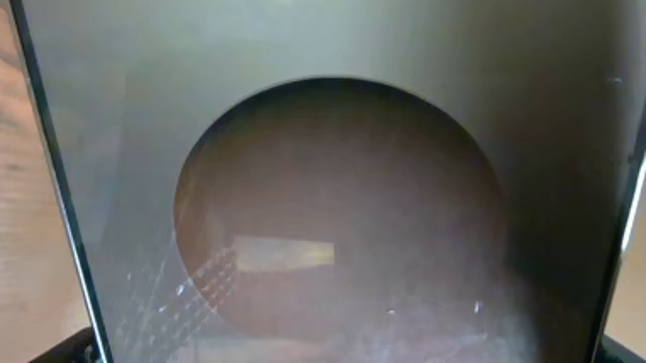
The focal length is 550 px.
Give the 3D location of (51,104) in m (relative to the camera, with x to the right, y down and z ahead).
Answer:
(-0.036, -0.010, 0.074)

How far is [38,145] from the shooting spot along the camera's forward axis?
0.233 metres

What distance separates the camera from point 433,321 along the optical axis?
0.277 ft

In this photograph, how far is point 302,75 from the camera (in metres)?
0.072

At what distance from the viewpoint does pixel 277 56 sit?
0.071 metres

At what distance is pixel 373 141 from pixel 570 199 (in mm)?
29

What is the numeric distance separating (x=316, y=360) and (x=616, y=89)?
0.195 feet

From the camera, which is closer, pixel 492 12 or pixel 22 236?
pixel 492 12

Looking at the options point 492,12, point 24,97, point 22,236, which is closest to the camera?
point 492,12

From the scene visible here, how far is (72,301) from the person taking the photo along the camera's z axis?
0.325 metres

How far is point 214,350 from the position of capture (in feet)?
0.292

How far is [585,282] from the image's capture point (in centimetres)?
8.0

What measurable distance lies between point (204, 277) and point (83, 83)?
32mm

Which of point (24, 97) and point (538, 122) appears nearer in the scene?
point (538, 122)

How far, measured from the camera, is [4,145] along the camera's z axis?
0.218 m

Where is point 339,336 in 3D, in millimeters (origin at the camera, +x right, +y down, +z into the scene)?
(3, 24, 87)

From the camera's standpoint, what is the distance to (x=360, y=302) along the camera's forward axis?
84 millimetres

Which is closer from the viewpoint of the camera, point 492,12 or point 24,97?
point 492,12

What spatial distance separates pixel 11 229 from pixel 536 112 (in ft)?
0.799

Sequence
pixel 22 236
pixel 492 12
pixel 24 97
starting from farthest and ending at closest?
pixel 22 236, pixel 24 97, pixel 492 12

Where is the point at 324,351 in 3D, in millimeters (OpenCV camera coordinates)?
(0, 27, 88)

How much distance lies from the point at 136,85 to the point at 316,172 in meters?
0.026
